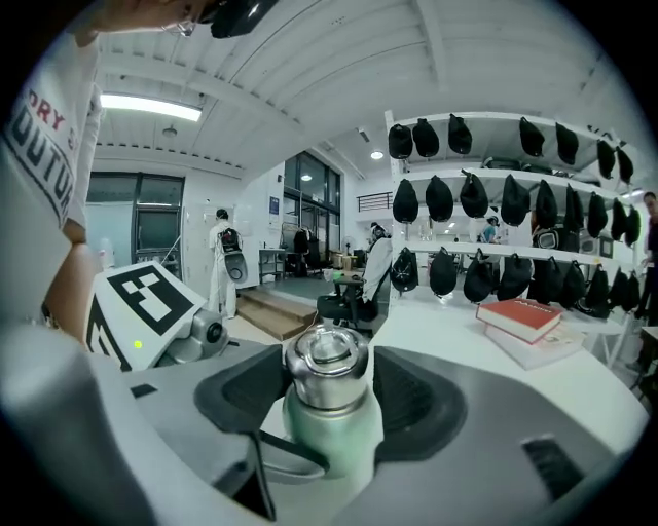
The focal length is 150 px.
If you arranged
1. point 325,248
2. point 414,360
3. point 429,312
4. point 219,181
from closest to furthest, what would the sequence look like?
1. point 414,360
2. point 429,312
3. point 219,181
4. point 325,248

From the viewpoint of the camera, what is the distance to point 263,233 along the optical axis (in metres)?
3.43

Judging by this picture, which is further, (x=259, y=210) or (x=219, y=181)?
(x=259, y=210)

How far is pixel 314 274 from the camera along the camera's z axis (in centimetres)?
439.4

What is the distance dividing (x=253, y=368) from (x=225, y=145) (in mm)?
3258

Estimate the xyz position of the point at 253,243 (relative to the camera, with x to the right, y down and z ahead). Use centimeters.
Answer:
(-148.5, -49.6, 286.6)

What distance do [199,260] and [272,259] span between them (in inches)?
68.15

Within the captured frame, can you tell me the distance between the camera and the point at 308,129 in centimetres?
171.9

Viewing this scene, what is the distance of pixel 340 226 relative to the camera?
6.15 m

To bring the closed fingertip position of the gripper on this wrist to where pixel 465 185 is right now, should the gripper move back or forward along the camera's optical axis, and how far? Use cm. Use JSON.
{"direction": "forward", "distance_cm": 49.0}

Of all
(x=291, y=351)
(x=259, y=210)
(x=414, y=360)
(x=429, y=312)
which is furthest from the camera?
(x=259, y=210)

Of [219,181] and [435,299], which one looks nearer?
[435,299]

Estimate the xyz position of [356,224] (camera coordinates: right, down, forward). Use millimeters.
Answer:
(1151, -1882, 6346)

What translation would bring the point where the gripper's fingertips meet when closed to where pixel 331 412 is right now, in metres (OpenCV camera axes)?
(0.009, 0.034, -0.032)

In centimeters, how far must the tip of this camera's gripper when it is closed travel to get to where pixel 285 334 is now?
165.6

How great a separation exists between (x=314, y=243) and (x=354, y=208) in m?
2.94

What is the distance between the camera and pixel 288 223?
4253 millimetres

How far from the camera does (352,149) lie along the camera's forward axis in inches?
173.39

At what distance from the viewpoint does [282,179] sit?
3.70 metres

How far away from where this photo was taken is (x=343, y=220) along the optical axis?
599.8 cm

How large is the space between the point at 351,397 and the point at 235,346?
119 mm

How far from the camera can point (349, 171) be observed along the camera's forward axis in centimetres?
578.3

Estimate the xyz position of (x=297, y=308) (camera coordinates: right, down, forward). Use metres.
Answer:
(-0.418, 0.531, 2.026)

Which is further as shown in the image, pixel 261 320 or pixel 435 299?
pixel 261 320

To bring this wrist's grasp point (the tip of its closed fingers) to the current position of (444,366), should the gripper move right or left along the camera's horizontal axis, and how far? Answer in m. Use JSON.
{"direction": "right", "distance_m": 0.057}

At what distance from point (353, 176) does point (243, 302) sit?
6.33 m

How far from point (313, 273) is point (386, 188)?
434.6 centimetres
